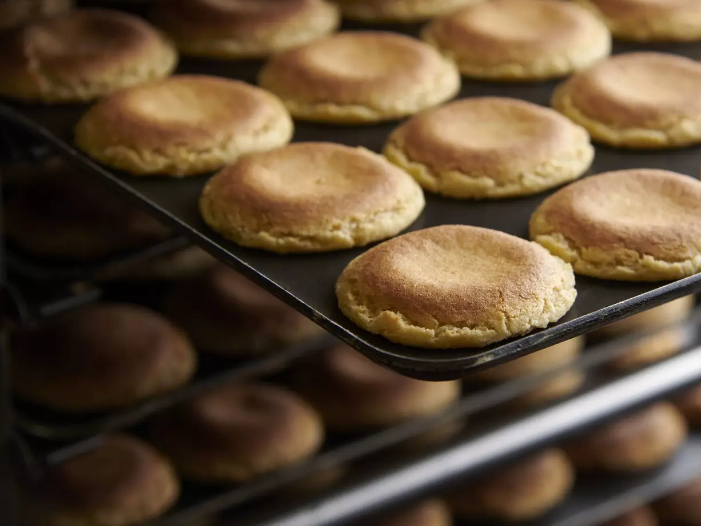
(1) Given the round cookie at (x=455, y=288) and point (x=105, y=363), return the one closer to the camera.
Solution: The round cookie at (x=455, y=288)
(2) Depth reading at point (x=506, y=46) in m?
Solution: 0.797 meters
(3) Length of the straight line joining the round cookie at (x=455, y=288) and point (x=197, y=429) in m?
Solution: 0.248 meters
